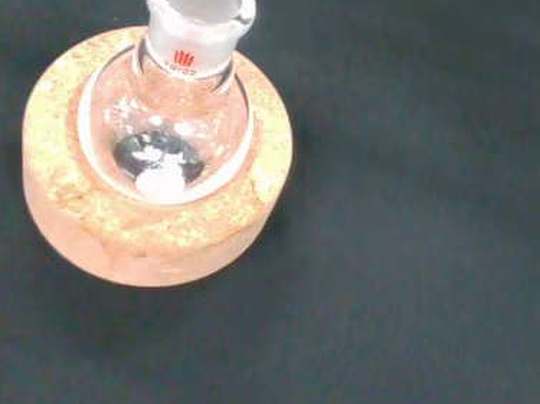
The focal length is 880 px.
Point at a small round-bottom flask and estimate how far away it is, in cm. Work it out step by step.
Pixel: (164, 117)
Edge pixels: (89, 79), (241, 83)
Size in the image = sqrt((241 - 89)^2 + (83 - 79)^2) = 152 px
Actual size ≈ 4.3 cm
Distance = focal length * actual size / size in the image = 880 * 4.3 / 152 = 24.9 cm
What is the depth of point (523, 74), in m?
0.37
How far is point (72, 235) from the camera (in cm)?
24.9
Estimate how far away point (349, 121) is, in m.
0.33
